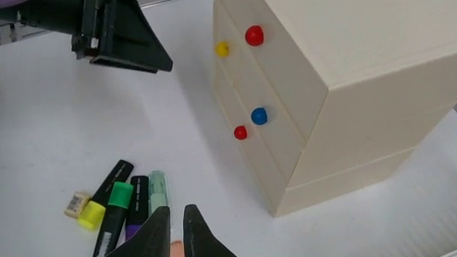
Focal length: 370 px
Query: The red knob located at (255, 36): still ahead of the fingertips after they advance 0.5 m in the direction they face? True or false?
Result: False
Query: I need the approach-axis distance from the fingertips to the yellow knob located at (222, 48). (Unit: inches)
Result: 12 in
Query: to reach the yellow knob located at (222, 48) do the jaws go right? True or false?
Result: True
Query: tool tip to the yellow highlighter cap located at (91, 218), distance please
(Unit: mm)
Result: 334 mm
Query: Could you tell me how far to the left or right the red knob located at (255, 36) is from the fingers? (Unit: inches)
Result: 3 in to the right
